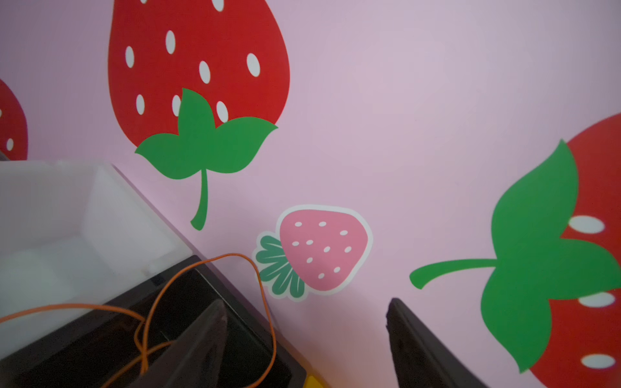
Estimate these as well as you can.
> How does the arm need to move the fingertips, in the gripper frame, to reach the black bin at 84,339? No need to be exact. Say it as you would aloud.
left: eleven centimetres; down: two centimetres; forward: one centimetre
